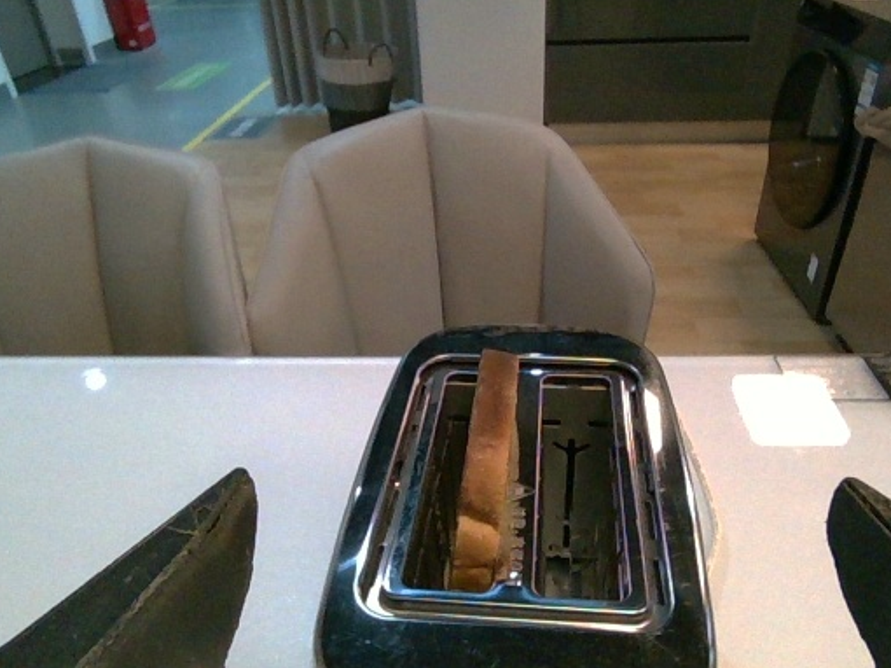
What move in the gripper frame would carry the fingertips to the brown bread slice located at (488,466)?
Left: 0.7 centimeters; down: 12.0 centimeters; forward: 14.9 centimeters.
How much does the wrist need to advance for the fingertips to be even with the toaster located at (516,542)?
About 13.5 centimeters.
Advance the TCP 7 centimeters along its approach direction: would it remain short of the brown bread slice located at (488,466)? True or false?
True
